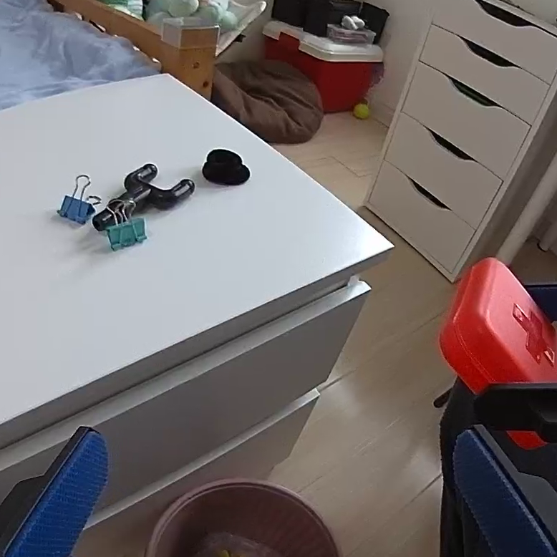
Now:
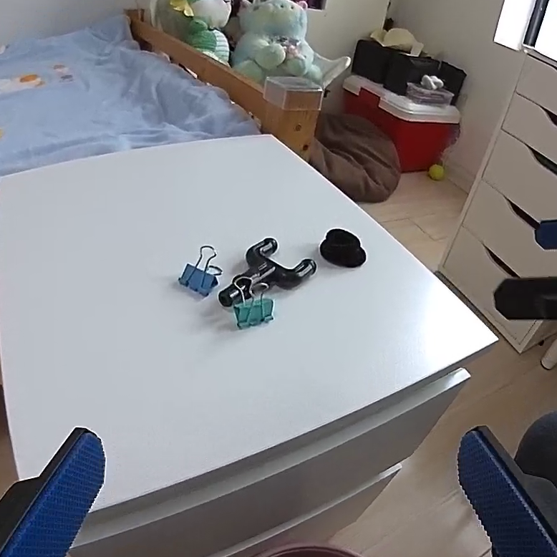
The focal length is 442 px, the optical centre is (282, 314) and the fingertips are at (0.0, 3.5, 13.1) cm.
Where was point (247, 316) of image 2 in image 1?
[118, 237]
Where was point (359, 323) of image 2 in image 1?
[240, 238]
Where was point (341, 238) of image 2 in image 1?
[222, 157]
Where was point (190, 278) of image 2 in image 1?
[68, 209]
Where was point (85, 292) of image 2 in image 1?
out of view
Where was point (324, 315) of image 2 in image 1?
[203, 232]
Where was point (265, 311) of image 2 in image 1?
[137, 231]
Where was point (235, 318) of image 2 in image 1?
[108, 240]
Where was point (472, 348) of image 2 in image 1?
[365, 254]
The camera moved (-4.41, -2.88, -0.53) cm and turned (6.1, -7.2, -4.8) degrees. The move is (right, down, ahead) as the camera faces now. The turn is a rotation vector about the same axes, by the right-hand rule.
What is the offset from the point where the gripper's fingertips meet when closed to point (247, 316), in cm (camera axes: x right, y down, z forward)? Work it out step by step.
In image 1: (118, 237)
Lens distortion: too large to triangulate
Depth: about 29.1 cm
Right of the camera = (x - centre x) * depth / focal length = (247 - 282) * 29.1 / 442 = -2.3 cm
Down from the camera = (y - centre y) * depth / focal length = (316 - 314) * 29.1 / 442 = 0.1 cm
Offset = (right, down, depth) - fingertips = (-2.3, 0.1, 29.1) - (0.0, 3.5, 13.1) = (-2.3, -3.4, 16.0) cm
Is that point where the fingertips would close? no
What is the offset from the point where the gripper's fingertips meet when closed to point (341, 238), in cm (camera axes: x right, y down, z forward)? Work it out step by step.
In image 1: (222, 157)
Lens distortion: too large to triangulate
Depth: about 36.2 cm
Right of the camera: about 5.0 cm
Down from the camera: about -6.4 cm
Offset = (right, down, depth) - fingertips = (5.0, -6.4, 36.2) - (0.0, 3.5, 13.1) = (5.0, -9.9, 23.1) cm
Is that point where the fingertips would close? no
